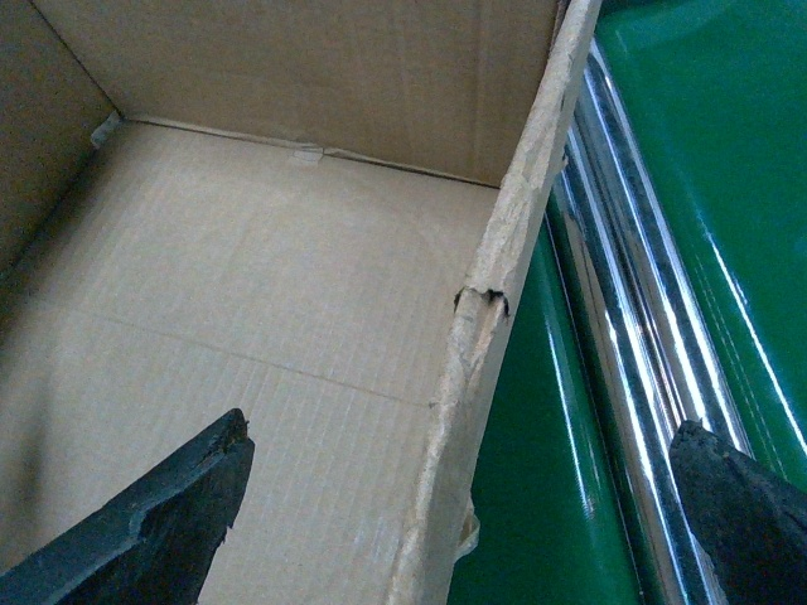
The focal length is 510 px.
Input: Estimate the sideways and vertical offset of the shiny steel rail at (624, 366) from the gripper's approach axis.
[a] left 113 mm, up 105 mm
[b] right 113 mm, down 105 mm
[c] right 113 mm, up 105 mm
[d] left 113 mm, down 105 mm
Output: [b] right 113 mm, down 105 mm
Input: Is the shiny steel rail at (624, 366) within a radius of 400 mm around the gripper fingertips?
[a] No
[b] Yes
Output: [b] Yes
